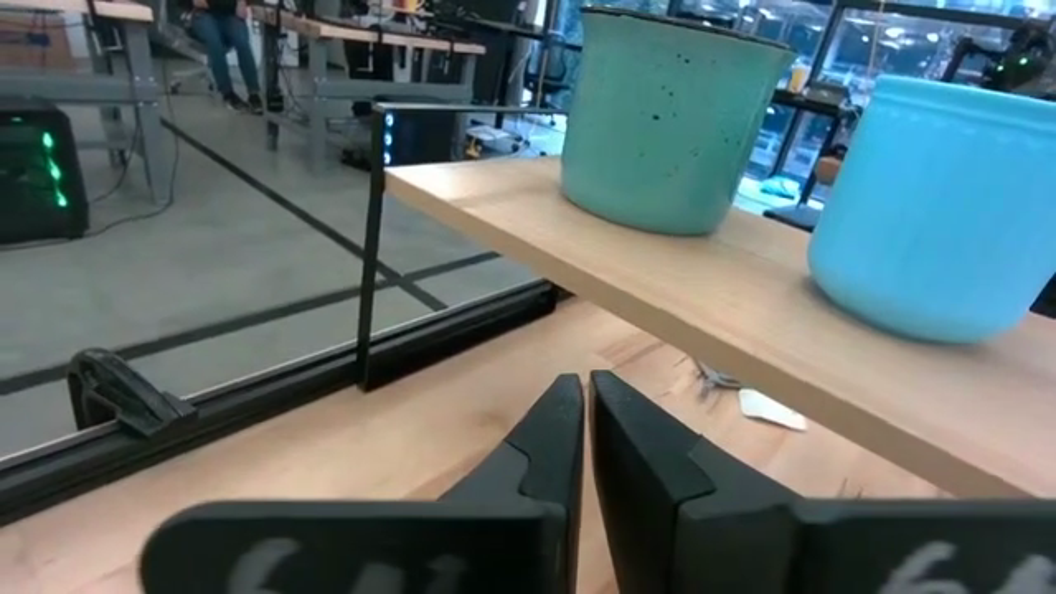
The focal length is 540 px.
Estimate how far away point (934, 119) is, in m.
0.187
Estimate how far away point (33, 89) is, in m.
2.050
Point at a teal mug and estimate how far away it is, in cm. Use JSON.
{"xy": [680, 76], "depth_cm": 24.1}
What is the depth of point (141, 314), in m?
1.756
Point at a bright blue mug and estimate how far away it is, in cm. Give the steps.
Location: (933, 241)
Endpoints: (918, 337), (962, 86)
Span in the image = sqrt((962 - 918)^2 + (337 - 86)^2) = 255 px
Actual span ≈ 9.3 cm
Distance from the camera = focal length * actual span / span in the image = 540 * 9.3 / 255 = 19.7 cm
